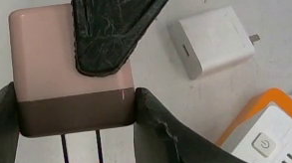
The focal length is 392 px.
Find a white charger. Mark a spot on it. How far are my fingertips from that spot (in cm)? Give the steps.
Where the fingertips would meet: pixel (77, 97), depth ≈ 14.9 cm
White charger: pixel (210, 41), depth ≈ 34.8 cm
Forward = object depth - fingertip depth = 34.8 - 14.9 = 19.9 cm
Right of the fingertips ≈ 11.0 cm
Down from the fingertips ≈ -2.8 cm
Distance = sqrt(forward^2 + right^2 + down^2) = sqrt(19.9^2 + 11.0^2 + (-2.8)^2) = 22.9 cm
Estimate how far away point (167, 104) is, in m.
0.355
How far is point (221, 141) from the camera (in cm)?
33.1
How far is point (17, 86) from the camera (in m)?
0.133
